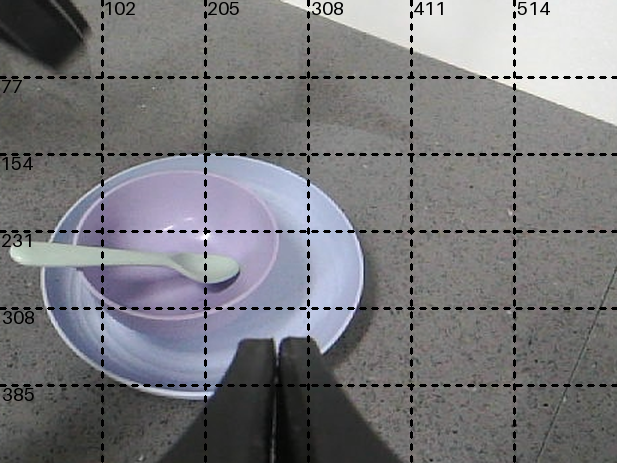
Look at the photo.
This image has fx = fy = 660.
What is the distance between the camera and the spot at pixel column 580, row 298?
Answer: 49.8 centimetres
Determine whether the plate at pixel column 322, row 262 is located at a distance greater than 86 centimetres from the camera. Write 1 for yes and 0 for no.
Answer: 0
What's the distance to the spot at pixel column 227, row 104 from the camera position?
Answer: 63.1 centimetres
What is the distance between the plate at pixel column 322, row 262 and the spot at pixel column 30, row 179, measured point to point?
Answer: 24.4 centimetres
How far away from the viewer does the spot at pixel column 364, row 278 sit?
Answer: 48.9 centimetres
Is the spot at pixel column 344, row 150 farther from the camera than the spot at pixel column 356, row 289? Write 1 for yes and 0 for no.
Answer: 1
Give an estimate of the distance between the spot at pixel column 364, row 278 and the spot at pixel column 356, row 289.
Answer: 5.1 centimetres
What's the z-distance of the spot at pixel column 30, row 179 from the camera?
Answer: 53.0 centimetres
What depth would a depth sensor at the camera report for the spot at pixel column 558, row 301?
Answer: 49.4 centimetres
